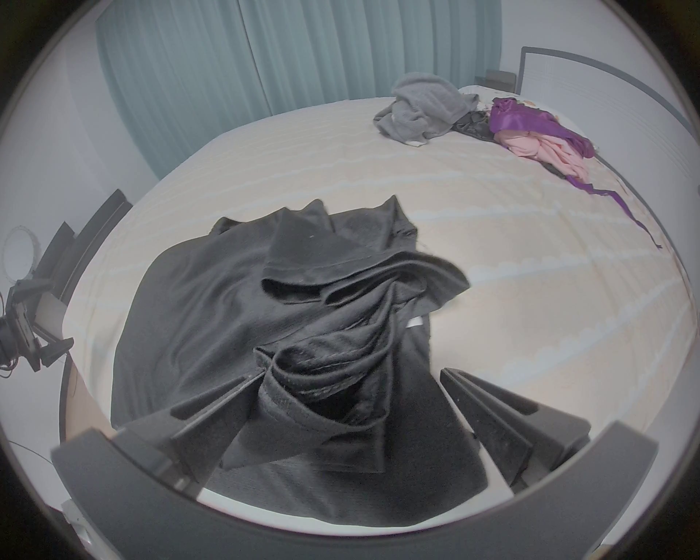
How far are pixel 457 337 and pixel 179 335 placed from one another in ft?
0.660

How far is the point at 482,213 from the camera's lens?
0.551ft

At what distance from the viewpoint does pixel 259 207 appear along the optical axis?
223 millimetres

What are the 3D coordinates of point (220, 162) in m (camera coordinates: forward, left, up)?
(0.426, 0.376, 0.341)

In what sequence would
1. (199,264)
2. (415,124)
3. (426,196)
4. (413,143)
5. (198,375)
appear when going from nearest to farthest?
(198,375) < (199,264) < (426,196) < (415,124) < (413,143)

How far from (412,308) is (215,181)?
0.463 metres

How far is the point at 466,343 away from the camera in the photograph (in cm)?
10.7

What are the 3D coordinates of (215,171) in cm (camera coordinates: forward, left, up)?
(38.0, 34.4, 27.8)

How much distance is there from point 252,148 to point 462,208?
55.6 cm

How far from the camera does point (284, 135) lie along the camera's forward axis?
44.8cm

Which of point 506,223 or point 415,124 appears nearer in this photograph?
point 506,223

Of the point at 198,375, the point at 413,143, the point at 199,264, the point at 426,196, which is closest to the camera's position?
the point at 198,375

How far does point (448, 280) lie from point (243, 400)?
0.390 feet

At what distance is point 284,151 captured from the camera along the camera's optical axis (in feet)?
1.143

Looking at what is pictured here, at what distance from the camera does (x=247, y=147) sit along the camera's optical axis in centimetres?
45.8

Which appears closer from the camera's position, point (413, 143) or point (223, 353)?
point (223, 353)

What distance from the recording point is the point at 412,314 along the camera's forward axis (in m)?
0.111

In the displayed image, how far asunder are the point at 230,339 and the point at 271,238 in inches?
3.47

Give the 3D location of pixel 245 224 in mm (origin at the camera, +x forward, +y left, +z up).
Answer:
(161, 99, 52)

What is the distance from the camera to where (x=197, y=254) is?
0.457ft

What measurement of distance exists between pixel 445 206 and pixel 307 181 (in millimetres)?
183

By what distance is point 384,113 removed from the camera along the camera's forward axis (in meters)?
0.366

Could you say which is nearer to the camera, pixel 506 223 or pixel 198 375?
pixel 198 375
